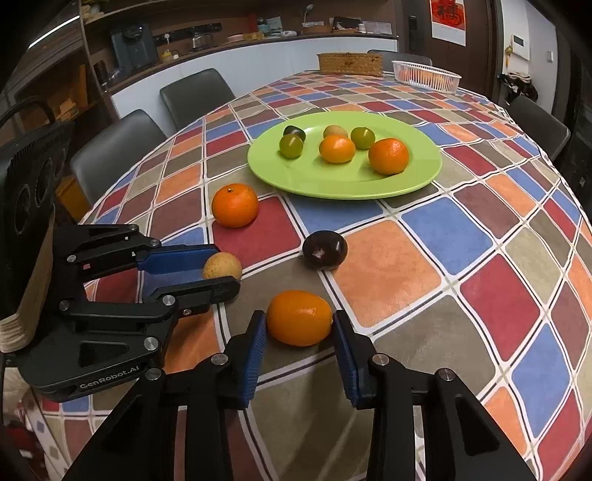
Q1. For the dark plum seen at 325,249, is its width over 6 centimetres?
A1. nope

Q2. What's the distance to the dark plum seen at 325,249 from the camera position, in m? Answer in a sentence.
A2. The distance from the camera to the dark plum seen at 325,249 is 0.140 metres.

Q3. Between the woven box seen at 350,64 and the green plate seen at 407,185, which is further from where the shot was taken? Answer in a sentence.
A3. Between the green plate seen at 407,185 and the woven box seen at 350,64, the one lying at greater depth is the woven box.

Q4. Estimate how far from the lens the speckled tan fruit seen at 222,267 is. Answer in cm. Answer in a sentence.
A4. The z-distance from the camera to the speckled tan fruit seen at 222,267 is 14.1 centimetres.

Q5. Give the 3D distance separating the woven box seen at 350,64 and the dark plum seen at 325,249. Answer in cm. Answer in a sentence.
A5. The distance of the woven box seen at 350,64 from the dark plum seen at 325,249 is about 89.9 centimetres.

